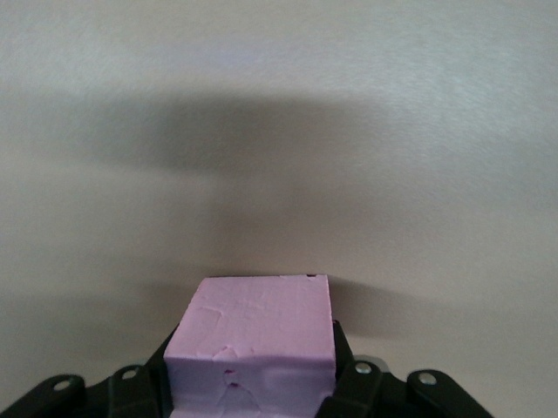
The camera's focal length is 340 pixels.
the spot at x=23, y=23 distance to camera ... 15 centimeters
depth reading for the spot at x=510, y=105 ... 13 centimeters
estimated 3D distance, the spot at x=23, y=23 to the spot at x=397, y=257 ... 20 centimeters
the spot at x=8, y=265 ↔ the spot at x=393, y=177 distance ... 21 centimeters
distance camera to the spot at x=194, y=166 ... 16 centimeters
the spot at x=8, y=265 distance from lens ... 19 centimeters
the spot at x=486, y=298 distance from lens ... 16 centimeters
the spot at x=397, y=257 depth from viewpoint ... 16 centimeters
